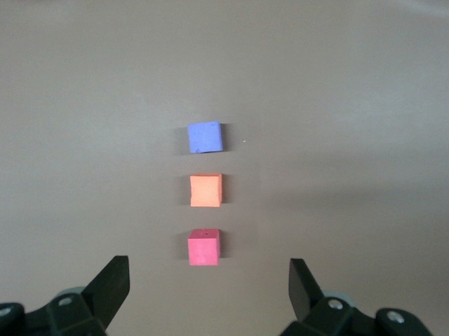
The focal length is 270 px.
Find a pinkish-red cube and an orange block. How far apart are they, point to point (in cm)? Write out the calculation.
Pinkish-red cube: pixel (204, 248), depth: about 56.6 cm
Orange block: pixel (205, 191), depth: about 55.0 cm
Offset across the image: about 12.0 cm
Depth offset = 56.6 - 55.0 = 1.6 cm
Total distance = sqrt(offset across the image^2 + depth offset^2) = sqrt(12.0^2 + 1.6^2) = 12.1 cm
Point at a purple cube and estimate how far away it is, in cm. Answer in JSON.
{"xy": [205, 137], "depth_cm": 53.9}
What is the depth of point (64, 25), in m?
0.587
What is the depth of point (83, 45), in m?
0.590
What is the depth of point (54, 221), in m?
0.638
